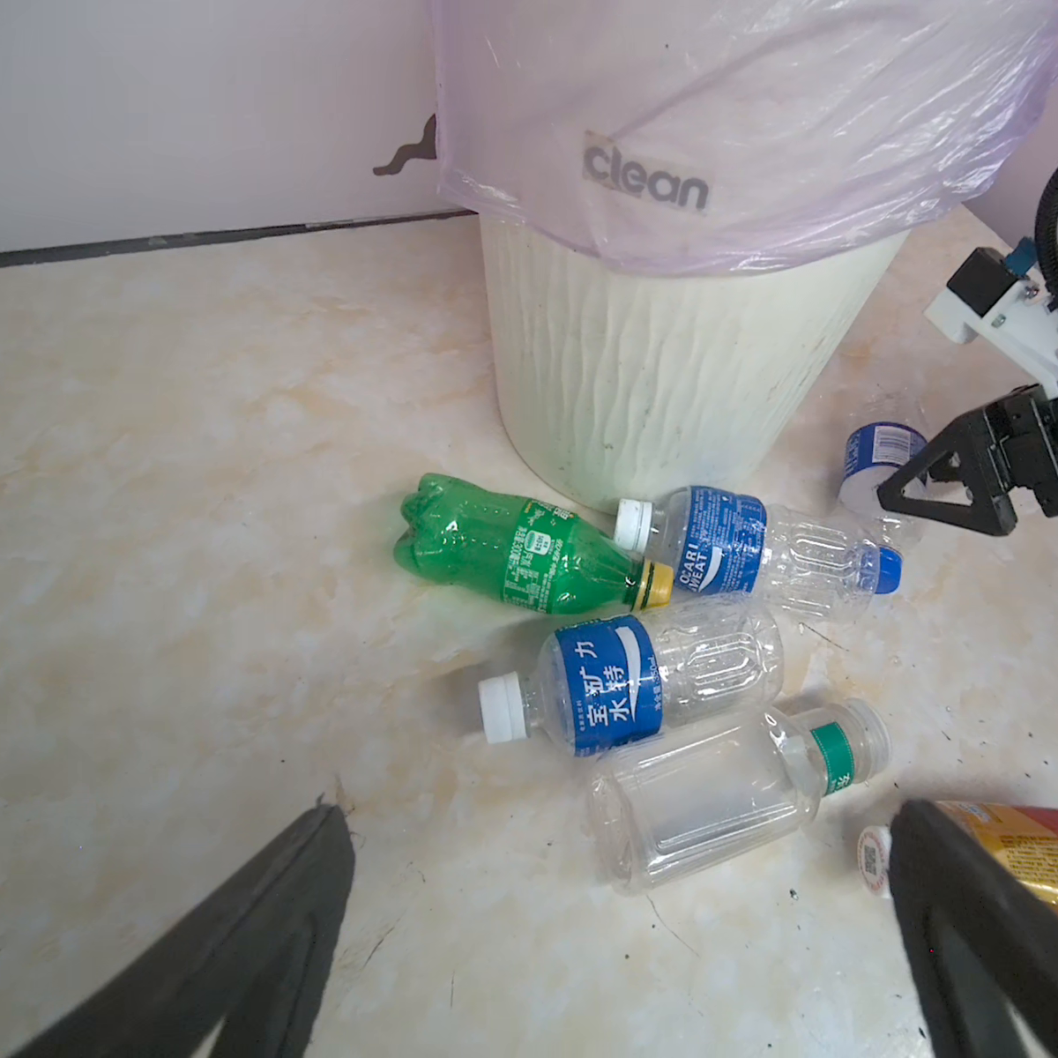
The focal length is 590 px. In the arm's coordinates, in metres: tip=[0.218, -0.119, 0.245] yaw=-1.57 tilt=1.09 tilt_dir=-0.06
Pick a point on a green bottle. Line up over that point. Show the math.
Green bottle: pixel (518, 548)
Spot straight below the gripper: (549, 924)
Error right in the picture ≈ -0.028 m
Error up in the picture ≈ 0.160 m
Picture right, in the arm's axes = (cos(yaw), sin(yaw)) = (cos(-1.57), sin(-1.57)) = (0.001, -1.000)
Picture up, in the arm's axes = (-sin(yaw), cos(yaw)) = (1.000, 0.001)
Move = error right × picture right + error up × picture up = -0.028 × (0.001, -1.000) + 0.160 × (1.000, 0.001) = (0.160, 0.028) m
New position = tip + move = (0.218, -0.119) + (0.160, 0.028) = (0.378, -0.091) m
Length of the move = √(0.160² + 0.028²) = 0.162 m
Lined up to begin with (within 0.02 m)? 0.162 ≥ 0.02, so no
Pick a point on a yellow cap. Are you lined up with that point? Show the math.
Yellow cap: pixel (659, 575)
Spot straight below the gripper: (549, 924)
Error right in the picture ≈ 0.054 m
Error up in the picture ≈ 0.157 m
Picture right, in the arm's axes = (cos(yaw), sin(yaw)) = (cos(-1.57), sin(-1.57)) = (0.001, -1.000)
Picture up, in the arm's axes = (-sin(yaw), cos(yaw)) = (1.000, 0.001)
Move = error right × picture right + error up × picture up = 0.054 × (0.001, -1.000) + 0.157 × (1.000, 0.001) = (0.157, -0.054) m
New position = tip + move = (0.218, -0.119) + (0.157, -0.054) = (0.375, -0.173) m
Length of the move = √(0.157² + (-0.054)²) = 0.166 m
Lined up (within 0.02 m)? 0.166 ≥ 0.02, so no
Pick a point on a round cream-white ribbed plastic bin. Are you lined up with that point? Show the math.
Round cream-white ribbed plastic bin: pixel (653, 372)
Spot straight below the gripper: (549, 924)
Error right in the picture ≈ 0.035 m
Error up in the picture ≈ 0.211 m
Picture right, in the arm's axes = (cos(yaw), sin(yaw)) = (cos(-1.57), sin(-1.57)) = (0.001, -1.000)
Picture up, in the arm's axes = (-sin(yaw), cos(yaw)) = (1.000, 0.001)
Move = error right × picture right + error up × picture up = 0.035 × (0.001, -1.000) + 0.211 × (1.000, 0.001) = (0.211, -0.035) m
New position = tip + move = (0.218, -0.119) + (0.211, -0.035) = (0.429, -0.154) m
Length of the move = √(0.211² + (-0.035)²) = 0.214 m
Lined up (within 0.02 m)? 0.214 ≥ 0.02, so no
